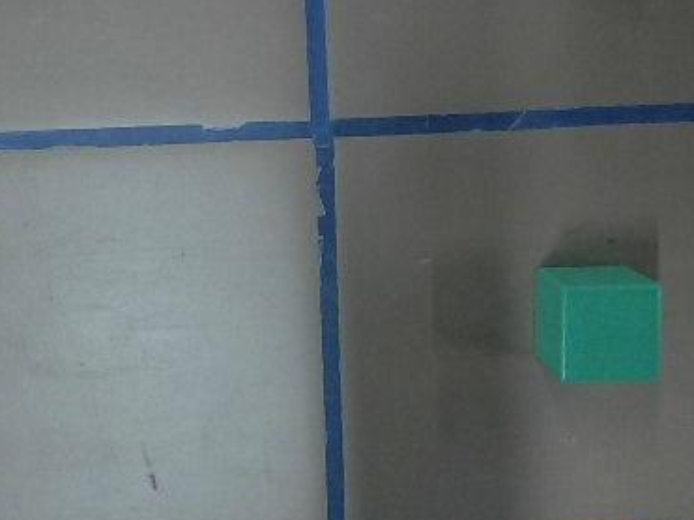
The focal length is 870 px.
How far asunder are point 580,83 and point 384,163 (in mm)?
110

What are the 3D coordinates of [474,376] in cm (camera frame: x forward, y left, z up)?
(48.7, -7.0, -6.5)

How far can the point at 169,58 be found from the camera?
44.4cm

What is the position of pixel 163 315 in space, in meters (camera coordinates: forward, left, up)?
(0.470, 0.100, -0.030)

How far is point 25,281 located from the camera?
0.462 meters

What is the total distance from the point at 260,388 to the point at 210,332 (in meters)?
0.042

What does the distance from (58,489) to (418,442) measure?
0.670 ft

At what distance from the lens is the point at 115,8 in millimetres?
438

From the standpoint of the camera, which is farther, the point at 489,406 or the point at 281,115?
the point at 489,406

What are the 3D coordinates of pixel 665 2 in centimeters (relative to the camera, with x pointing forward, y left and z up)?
(45.5, -16.4, 13.3)

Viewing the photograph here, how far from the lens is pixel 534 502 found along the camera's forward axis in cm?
50.3

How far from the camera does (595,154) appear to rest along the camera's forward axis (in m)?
0.468

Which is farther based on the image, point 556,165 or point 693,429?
point 693,429

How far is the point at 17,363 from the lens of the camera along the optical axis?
0.470 metres

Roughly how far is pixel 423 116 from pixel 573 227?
0.101m

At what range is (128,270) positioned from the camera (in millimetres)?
464

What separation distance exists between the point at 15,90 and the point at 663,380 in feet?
1.261

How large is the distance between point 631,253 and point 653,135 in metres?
0.064

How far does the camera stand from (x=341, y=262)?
1.544 feet

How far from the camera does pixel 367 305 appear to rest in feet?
1.562

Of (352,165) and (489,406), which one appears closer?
(352,165)
